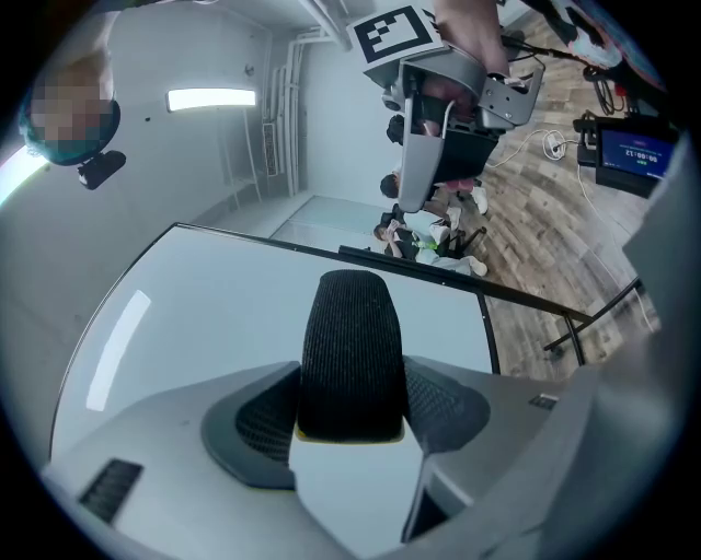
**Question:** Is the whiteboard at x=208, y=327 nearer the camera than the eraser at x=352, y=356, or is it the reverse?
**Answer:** the eraser

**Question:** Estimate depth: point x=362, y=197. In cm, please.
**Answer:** 309.5 cm

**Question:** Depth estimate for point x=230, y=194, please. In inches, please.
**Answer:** 88.0 in

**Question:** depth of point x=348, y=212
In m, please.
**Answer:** 2.798 m

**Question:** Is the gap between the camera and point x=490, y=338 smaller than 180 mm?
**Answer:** no

